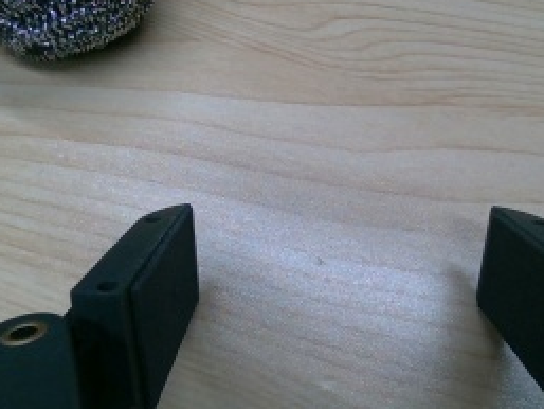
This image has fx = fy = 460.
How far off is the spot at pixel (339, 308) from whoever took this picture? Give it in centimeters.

10.9 cm

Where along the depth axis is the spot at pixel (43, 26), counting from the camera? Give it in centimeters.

12.8 cm

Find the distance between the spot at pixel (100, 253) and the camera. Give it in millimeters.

119 mm

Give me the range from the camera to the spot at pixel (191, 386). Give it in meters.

0.102 m

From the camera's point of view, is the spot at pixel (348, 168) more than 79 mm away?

yes

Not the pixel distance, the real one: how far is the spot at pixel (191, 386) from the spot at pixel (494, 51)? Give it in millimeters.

138 mm

